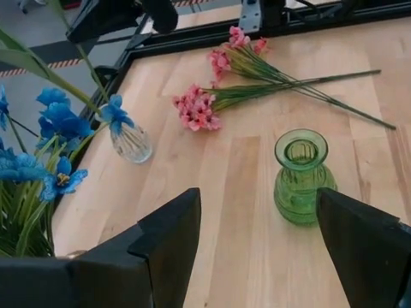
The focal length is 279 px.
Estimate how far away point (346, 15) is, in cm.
58.5
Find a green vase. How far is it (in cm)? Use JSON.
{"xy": [301, 175], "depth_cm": 28.1}
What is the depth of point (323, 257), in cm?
32.9
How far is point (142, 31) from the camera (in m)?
0.78
